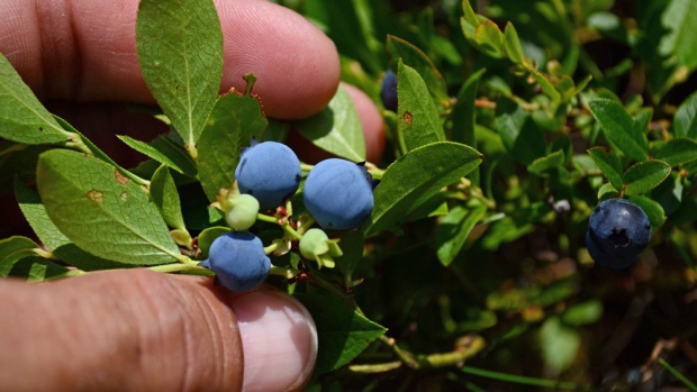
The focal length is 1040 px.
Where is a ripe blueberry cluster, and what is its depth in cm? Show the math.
Position in the image: (268, 191)
Edge pixels: (202, 263), (364, 166)
Apparent size = sqrt((364 - 202)^2 + (263 - 166)^2) = 189 px
True size: about 3.0 cm
Depth = focal length * true size / apparent size = 1040 * 3.0 / 189 = 16.5 cm
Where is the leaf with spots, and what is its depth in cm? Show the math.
Position in the image: (102, 210)
Edge pixels: (38, 162), (172, 261)
Apparent size = sqrt((172 - 38)^2 + (261 - 162)^2) = 167 px
True size: about 2.7 cm
Depth = focal length * true size / apparent size = 1040 * 2.7 / 167 = 16.8 cm
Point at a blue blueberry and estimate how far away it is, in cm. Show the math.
Position in the image: (338, 193)
Edge pixels: (323, 161), (355, 227)
Apparent size = sqrt((355 - 323)^2 + (227 - 161)^2) = 73 px
True size: about 1.2 cm
Depth = focal length * true size / apparent size = 1040 * 1.2 / 73 = 17.1 cm
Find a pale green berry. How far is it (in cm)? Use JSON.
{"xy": [319, 247], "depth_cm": 16.3}
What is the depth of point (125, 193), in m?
0.174
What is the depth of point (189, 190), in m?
0.201
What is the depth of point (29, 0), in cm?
21.3
